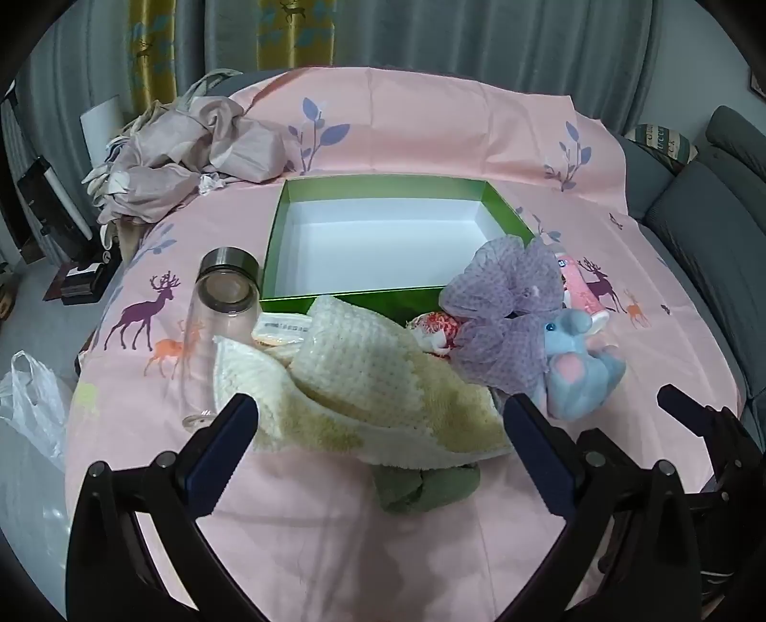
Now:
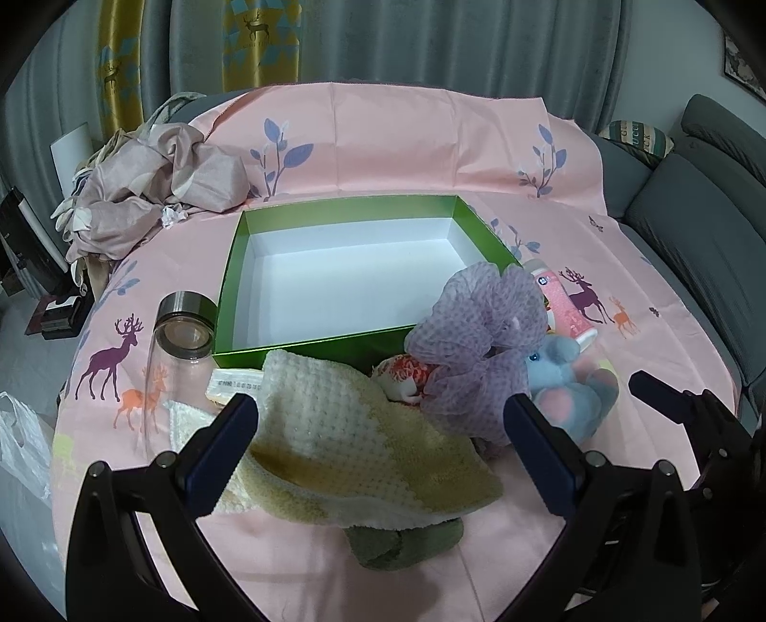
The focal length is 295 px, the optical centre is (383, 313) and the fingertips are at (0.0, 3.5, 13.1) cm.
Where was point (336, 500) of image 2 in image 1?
[373, 429]
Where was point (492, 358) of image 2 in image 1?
[514, 319]
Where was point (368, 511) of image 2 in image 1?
[401, 444]
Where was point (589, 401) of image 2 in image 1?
[599, 371]
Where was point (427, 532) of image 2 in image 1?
[447, 477]
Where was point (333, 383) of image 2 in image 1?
[375, 326]
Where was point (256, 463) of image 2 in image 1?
[300, 392]
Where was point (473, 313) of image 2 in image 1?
[500, 277]
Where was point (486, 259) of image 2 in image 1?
[512, 234]
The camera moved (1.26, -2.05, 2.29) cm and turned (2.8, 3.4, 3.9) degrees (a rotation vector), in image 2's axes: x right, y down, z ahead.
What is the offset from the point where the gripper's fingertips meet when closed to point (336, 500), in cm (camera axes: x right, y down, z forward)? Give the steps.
Match in image 1: (373, 429)
Lens distortion: too large to triangulate
Estimated depth: about 11.6 cm
Right of the camera: about -2.2 cm
Down from the camera: about 8.7 cm
Offset = (right, down, depth) - fingertips = (-2.2, 8.7, 11.6) - (0.0, 3.5, 13.1) = (-2.2, 5.2, -1.5) cm
Between the fingers? no
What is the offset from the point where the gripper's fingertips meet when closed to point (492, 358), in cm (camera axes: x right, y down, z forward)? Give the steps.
Match in image 1: (514, 319)
Lens distortion: too large to triangulate
Estimated depth: about 17.5 cm
Right of the camera: about 6.8 cm
Down from the camera: about 2.9 cm
Offset = (right, down, depth) - fingertips = (6.8, 2.9, 17.5) - (0.0, 3.5, 13.1) = (6.8, -0.6, 4.4) cm
Between the fingers? no
